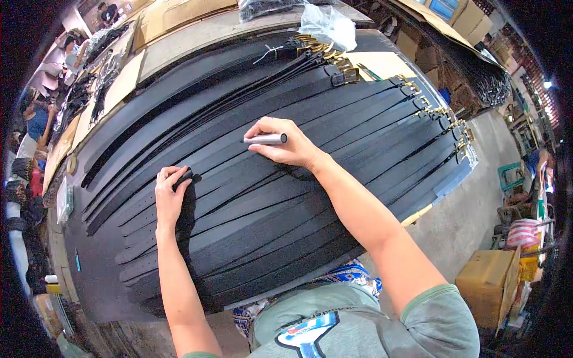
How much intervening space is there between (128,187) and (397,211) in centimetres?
66.8

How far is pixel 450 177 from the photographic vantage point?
0.367m

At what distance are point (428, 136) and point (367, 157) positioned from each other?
184 mm

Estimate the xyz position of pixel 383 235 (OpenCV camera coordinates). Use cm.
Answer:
(16.3, 8.2, 27.5)

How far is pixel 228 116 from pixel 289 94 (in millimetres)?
157

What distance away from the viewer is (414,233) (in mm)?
1113

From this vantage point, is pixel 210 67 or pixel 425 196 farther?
pixel 210 67

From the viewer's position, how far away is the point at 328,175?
0.301 meters

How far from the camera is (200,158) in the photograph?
387 millimetres

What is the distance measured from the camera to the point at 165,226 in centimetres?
28.9

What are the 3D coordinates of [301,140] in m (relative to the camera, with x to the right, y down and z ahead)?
(0.023, -0.076, 0.294)

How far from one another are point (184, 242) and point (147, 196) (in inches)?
6.78

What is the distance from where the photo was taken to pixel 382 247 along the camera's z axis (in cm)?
27.6

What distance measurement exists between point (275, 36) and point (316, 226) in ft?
2.018

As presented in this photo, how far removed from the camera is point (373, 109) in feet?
1.365

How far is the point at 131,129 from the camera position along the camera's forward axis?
15.47 inches

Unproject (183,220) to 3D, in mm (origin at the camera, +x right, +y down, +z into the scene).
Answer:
(-224, 71, 347)

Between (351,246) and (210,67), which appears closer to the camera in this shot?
(351,246)

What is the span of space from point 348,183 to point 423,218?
1208 millimetres

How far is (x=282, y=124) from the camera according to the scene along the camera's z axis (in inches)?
11.54
